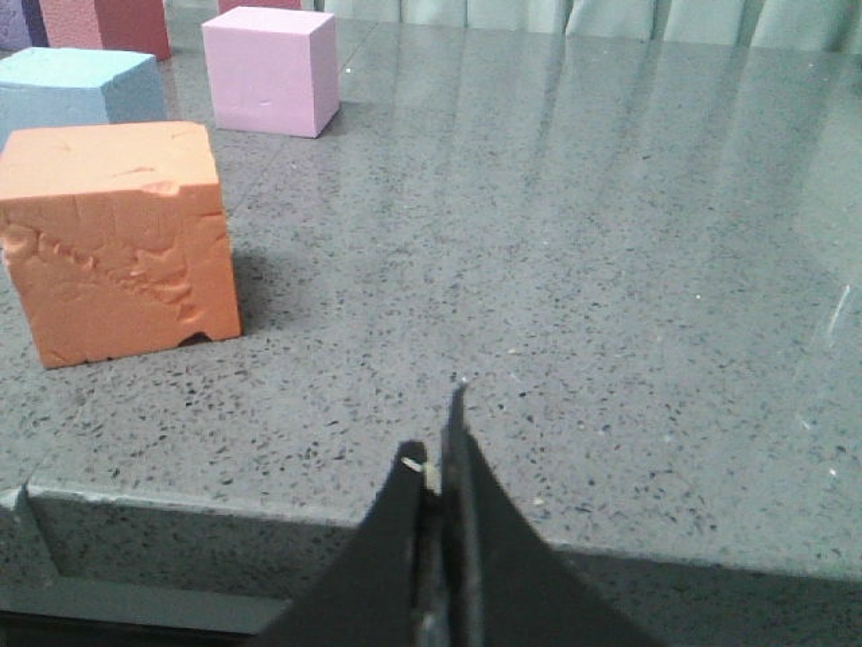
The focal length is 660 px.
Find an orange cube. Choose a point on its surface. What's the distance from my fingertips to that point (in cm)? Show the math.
Where the fingertips would meet: at (443, 490), depth ≈ 11.7 cm
Orange cube: at (115, 241), depth ≈ 20.4 cm
Ahead = object depth - fingertip depth = 20.4 - 11.7 = 8.7 cm
Right of the fingertips ≈ -9.8 cm
Down from the fingertips ≈ -5.2 cm
Total distance = sqrt(ahead^2 + right^2 + down^2) = sqrt(8.7^2 + (-9.8)^2 + (-5.2)^2) = 14.1 cm
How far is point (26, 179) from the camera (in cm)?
19.8
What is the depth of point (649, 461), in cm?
19.8
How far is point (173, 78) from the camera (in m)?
0.497
